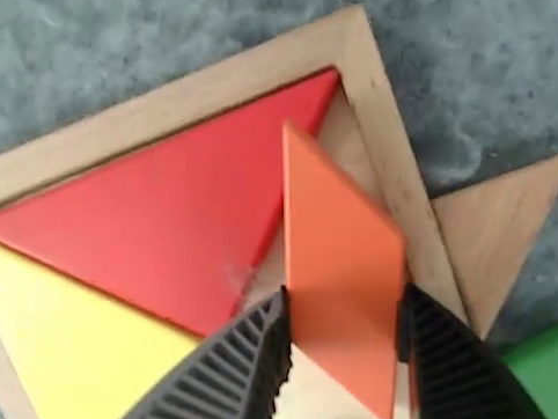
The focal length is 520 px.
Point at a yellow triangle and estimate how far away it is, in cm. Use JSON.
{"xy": [61, 351], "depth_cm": 13.1}
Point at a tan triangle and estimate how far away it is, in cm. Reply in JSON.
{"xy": [496, 228], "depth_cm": 11.9}
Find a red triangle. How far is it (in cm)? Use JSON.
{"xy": [155, 228], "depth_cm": 12.5}
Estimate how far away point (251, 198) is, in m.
0.12
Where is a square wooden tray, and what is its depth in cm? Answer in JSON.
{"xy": [380, 83], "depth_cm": 11.7}
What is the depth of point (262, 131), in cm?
11.9
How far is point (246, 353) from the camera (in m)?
0.10
